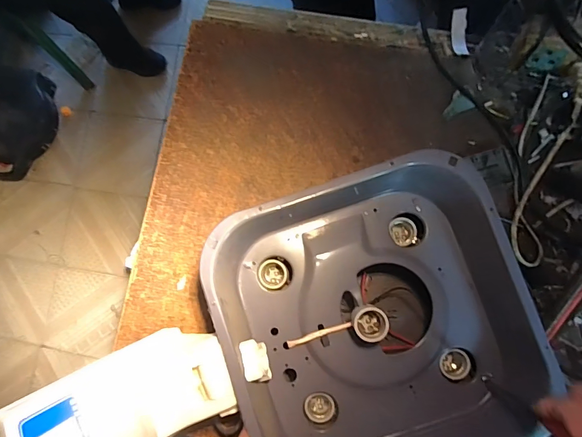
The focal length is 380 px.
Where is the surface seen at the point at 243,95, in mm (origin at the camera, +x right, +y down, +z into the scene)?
(-71, -179, 572)

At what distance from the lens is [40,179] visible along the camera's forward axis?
4.435ft

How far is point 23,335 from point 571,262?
151.0cm

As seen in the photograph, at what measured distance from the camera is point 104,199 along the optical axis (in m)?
1.314

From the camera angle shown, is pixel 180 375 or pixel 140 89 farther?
pixel 140 89

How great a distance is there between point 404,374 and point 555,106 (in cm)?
40.8

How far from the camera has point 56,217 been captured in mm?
1340

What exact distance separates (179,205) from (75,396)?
27.2cm

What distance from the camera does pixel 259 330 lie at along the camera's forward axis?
45.4 centimetres

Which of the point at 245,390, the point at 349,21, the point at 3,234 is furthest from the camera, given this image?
the point at 3,234

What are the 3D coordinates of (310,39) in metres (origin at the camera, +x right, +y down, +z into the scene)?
(0.026, -0.258, 0.575)

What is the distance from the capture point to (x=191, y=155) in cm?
55.7

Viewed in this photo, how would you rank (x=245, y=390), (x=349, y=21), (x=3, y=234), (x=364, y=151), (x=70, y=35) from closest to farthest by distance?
(x=245, y=390) < (x=364, y=151) < (x=349, y=21) < (x=3, y=234) < (x=70, y=35)

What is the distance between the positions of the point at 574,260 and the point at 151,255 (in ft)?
1.861

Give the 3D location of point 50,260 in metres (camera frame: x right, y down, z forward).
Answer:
(-0.855, 0.150, 1.305)

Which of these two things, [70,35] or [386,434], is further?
[70,35]

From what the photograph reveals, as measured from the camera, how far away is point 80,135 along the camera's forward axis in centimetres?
138.9

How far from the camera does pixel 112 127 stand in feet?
4.434

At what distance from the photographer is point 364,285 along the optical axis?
51.5cm

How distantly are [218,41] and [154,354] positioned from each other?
1.475ft

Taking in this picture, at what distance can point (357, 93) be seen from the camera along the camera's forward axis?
56.4 centimetres

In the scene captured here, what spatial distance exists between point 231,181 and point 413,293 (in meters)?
0.294
